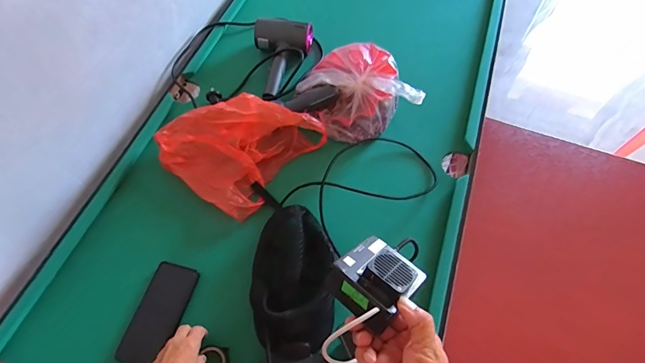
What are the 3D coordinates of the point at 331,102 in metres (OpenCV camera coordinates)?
(0.020, -0.165, 0.776)

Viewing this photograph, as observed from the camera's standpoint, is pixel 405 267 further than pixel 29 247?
No

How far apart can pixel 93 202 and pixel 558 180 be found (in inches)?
37.80

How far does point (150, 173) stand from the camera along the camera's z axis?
2.428ft

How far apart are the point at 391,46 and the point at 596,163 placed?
0.706m

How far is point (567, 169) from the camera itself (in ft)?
2.734

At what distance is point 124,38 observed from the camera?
0.719 meters

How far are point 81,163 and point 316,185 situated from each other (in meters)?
0.441

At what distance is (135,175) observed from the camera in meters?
0.739

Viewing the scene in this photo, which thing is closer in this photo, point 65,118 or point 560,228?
point 65,118

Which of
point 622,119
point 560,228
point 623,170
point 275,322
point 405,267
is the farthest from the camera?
point 622,119

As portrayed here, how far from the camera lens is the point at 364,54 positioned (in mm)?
762

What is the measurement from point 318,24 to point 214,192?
80.6cm

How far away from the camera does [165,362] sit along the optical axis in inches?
19.37

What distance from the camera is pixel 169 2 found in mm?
829

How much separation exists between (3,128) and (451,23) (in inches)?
44.43

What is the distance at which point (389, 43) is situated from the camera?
1263 mm

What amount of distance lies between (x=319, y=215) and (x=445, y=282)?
0.777 feet

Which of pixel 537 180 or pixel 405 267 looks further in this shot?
pixel 537 180

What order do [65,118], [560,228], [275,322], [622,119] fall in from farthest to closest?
[622,119] → [560,228] → [65,118] → [275,322]

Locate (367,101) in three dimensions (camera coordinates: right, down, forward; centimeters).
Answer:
(8.9, -15.6, 73.1)

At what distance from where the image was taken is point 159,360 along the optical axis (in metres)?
0.501

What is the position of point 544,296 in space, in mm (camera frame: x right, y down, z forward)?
(433, 224, 724)
